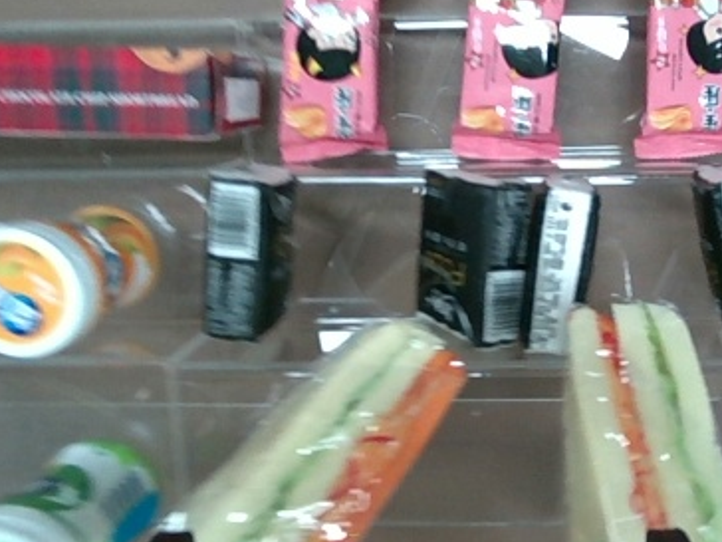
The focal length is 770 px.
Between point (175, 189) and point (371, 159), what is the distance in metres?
0.118

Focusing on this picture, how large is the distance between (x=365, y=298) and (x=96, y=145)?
18.1 cm

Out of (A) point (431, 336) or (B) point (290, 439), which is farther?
(A) point (431, 336)

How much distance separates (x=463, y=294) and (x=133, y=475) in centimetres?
16.6

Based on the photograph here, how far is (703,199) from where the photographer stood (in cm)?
32.4

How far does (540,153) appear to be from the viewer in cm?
40.3

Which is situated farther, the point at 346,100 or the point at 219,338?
the point at 346,100

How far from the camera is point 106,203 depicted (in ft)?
1.572

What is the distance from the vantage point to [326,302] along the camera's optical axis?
48.9 cm

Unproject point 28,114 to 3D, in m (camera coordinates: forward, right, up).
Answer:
(0.385, -0.154, 0.074)

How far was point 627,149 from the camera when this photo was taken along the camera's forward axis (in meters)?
0.442

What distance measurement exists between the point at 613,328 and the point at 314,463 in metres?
0.130

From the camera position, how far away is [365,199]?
0.473 meters

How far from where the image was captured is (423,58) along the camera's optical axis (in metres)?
0.456

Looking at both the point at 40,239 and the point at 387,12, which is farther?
the point at 387,12

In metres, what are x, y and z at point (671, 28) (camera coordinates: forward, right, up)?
(0.370, 0.157, 0.123)

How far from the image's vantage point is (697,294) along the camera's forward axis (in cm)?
45.0

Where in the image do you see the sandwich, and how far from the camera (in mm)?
(651, 483), 266 mm
